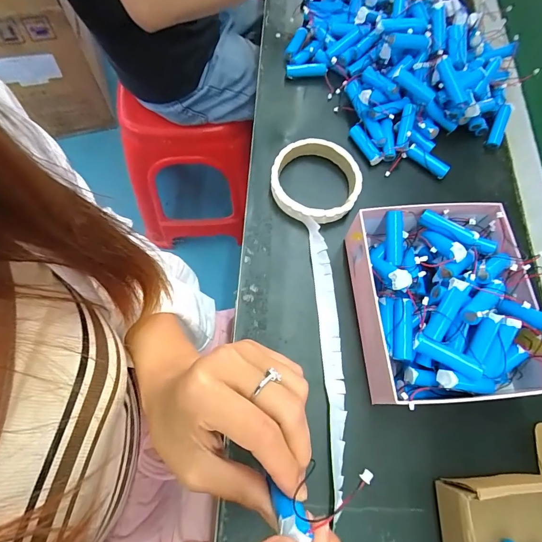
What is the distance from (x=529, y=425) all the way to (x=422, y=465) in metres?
0.103

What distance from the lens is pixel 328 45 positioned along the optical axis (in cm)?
44.8

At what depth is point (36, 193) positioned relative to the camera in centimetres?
10.9

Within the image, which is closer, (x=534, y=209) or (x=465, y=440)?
(x=465, y=440)

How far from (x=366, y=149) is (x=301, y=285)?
17.7 centimetres

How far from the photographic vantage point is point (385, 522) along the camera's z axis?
0.279 m

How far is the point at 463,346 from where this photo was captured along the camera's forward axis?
0.272 meters

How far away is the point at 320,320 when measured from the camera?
33.4 centimetres

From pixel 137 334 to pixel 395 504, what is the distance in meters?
0.243

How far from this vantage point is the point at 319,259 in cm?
35.1

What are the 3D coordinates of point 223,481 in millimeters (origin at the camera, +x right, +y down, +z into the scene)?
(-24, 108, 183)

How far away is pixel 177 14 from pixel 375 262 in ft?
1.376

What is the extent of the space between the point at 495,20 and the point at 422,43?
13.9 cm

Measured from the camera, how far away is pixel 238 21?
2.845ft

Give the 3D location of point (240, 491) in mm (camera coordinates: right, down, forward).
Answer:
(-15, 112, 183)

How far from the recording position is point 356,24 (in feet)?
1.434

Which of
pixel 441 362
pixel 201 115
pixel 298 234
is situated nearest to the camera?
pixel 441 362

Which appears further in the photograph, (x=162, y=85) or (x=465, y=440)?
(x=162, y=85)

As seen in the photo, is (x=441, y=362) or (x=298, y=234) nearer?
(x=441, y=362)

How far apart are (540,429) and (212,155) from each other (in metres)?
0.780

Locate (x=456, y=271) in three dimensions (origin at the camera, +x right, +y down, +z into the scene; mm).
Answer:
(154, 0, 295)

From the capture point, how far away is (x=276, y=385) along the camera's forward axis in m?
0.185

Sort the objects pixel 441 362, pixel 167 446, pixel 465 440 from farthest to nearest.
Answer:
pixel 465 440 → pixel 441 362 → pixel 167 446
